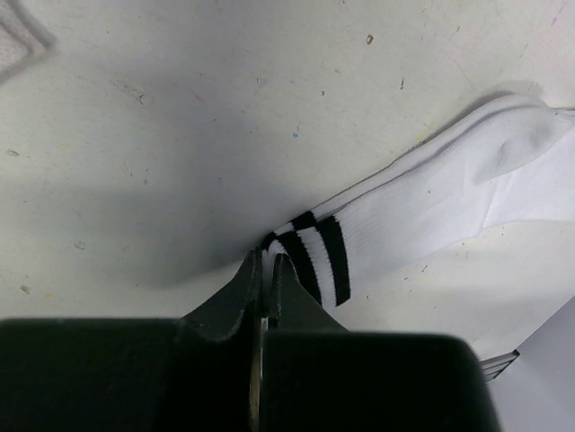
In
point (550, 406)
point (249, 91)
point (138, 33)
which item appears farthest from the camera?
point (550, 406)

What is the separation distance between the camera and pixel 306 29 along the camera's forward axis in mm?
106

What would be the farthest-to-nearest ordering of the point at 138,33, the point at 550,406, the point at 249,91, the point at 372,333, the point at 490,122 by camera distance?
the point at 550,406
the point at 490,122
the point at 249,91
the point at 138,33
the point at 372,333

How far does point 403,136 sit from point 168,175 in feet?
0.33

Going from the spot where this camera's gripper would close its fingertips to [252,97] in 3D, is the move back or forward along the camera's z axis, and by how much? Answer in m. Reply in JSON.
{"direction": "back", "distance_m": 0.037}

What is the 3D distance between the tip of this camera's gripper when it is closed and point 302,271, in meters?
0.02

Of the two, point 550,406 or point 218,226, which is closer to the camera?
point 218,226

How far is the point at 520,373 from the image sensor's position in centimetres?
62.2

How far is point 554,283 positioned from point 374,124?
0.43 metres

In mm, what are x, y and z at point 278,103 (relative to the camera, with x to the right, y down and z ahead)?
(-3, -38, 117)

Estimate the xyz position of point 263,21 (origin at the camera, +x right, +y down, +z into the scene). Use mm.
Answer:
(-6, -56, 99)

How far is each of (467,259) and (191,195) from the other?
0.742 ft

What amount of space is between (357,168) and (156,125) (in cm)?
8.5

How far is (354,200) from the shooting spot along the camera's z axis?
159 mm

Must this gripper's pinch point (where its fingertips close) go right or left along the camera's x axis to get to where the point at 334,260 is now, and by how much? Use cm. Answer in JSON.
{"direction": "right", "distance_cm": 2.9}

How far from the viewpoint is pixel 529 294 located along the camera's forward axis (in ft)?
1.36

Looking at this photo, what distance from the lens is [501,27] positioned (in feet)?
0.46

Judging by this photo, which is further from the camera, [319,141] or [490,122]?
[490,122]

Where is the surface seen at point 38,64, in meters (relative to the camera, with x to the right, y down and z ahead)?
(-0.059, -0.036, 0.083)

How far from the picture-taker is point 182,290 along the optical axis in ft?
0.50

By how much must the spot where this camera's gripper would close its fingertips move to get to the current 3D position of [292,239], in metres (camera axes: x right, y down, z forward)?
(0.009, -0.008, 0.003)

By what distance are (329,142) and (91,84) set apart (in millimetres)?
82

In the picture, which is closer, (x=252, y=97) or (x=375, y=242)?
(x=252, y=97)

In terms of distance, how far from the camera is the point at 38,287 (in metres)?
0.12

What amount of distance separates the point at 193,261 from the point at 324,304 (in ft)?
0.24

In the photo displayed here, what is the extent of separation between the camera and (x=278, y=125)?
12.3 centimetres

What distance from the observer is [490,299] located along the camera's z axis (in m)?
0.35
